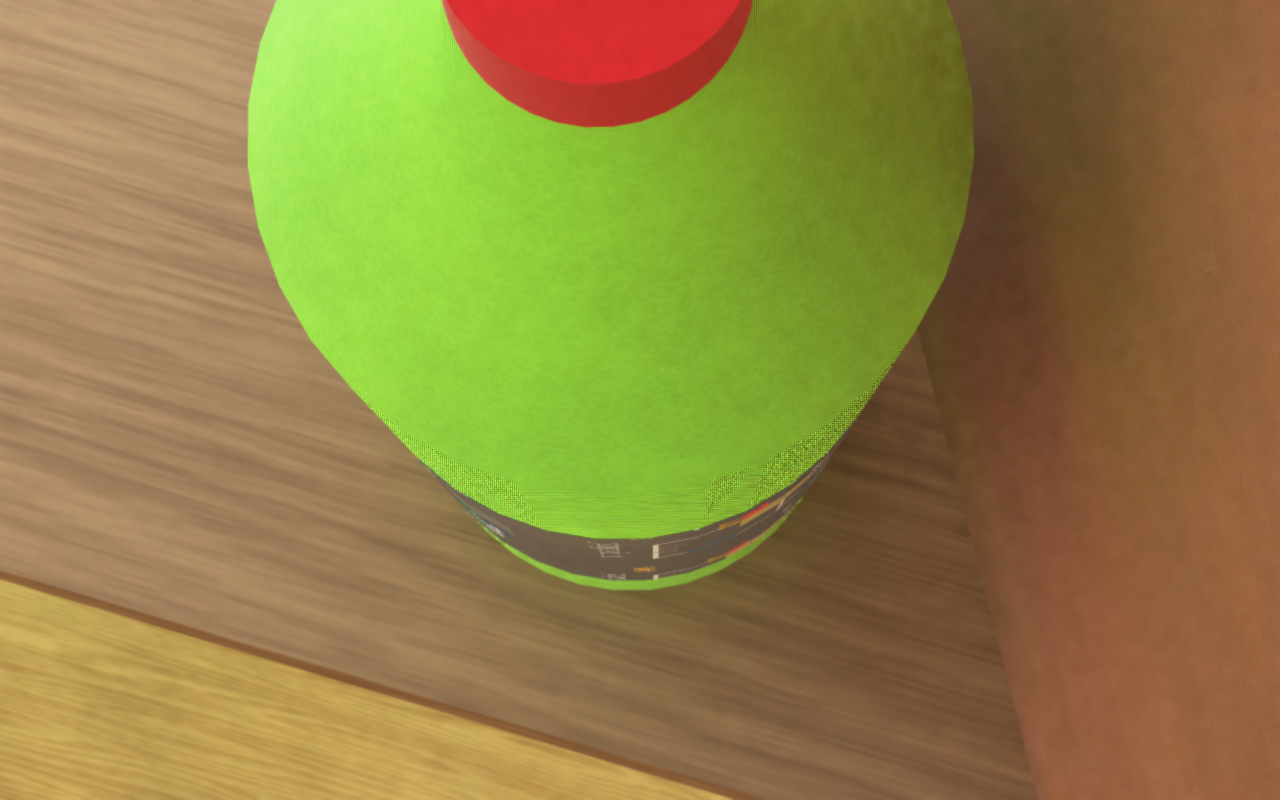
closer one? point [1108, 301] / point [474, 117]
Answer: point [474, 117]
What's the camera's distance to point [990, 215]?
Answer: 40.8 cm
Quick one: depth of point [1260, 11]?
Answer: 23.9 cm
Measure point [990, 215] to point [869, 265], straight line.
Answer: 13.9 cm
